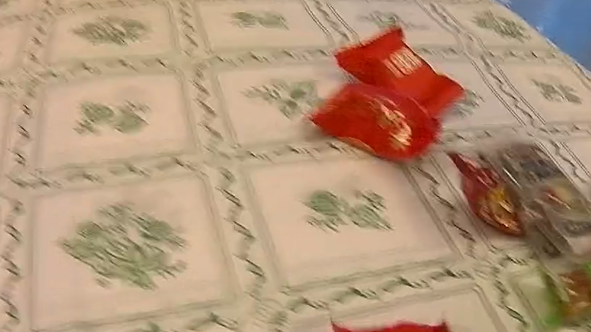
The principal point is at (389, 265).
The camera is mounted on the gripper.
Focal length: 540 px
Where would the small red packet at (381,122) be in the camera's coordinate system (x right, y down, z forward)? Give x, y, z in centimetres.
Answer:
0.6, -5.6, 26.3
